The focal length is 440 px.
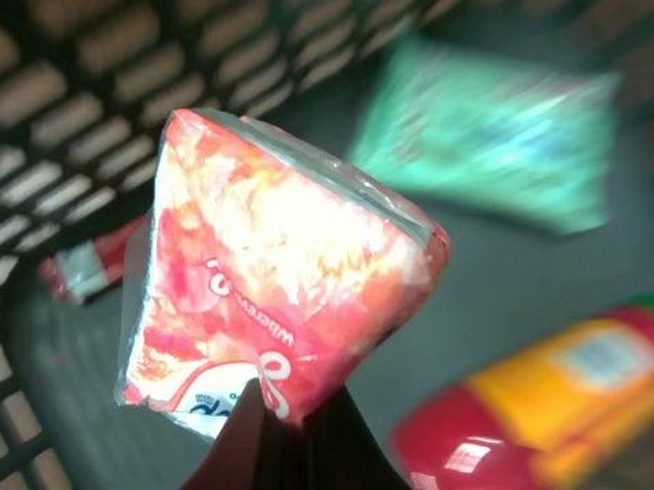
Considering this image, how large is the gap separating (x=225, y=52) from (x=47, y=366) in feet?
0.658

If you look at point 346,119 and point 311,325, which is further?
point 346,119

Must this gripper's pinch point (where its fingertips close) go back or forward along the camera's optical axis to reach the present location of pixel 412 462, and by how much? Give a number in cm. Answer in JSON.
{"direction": "forward", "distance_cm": 10.8}

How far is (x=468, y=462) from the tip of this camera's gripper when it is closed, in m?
0.134

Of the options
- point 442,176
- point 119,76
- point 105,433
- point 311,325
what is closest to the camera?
point 311,325

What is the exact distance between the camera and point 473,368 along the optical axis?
24.8 centimetres

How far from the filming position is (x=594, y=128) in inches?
8.66

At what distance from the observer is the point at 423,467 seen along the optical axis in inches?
7.84

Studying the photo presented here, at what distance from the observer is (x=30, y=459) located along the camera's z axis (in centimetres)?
21.6

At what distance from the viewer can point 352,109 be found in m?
0.248

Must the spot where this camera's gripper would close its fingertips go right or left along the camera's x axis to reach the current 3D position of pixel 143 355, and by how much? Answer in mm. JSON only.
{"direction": "left", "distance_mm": 34}

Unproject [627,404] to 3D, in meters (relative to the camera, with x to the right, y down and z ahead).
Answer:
(0.130, 0.070, 0.200)

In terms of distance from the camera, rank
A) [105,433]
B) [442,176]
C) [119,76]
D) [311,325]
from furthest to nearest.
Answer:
[105,433]
[442,176]
[119,76]
[311,325]

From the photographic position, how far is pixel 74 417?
0.240 metres

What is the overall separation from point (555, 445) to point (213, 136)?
19.5 centimetres

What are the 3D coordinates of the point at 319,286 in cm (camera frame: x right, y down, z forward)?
(-0.1, 0.7, 7.6)

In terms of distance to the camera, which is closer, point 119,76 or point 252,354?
point 252,354

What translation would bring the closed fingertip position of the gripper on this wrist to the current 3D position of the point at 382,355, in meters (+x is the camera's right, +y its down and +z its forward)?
(0.038, 0.028, 0.154)

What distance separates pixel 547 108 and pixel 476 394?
5.46 inches

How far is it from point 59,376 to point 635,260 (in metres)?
0.325

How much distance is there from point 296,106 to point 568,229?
6.22 inches

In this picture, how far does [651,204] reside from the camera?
24.2 centimetres

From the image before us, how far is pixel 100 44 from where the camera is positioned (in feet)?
0.443

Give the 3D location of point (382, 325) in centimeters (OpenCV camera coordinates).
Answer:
(0.9, 1.4, 7.5)

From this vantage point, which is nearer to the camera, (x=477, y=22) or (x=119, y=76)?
(x=119, y=76)

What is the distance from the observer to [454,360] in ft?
0.814

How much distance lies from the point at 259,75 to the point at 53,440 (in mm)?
223
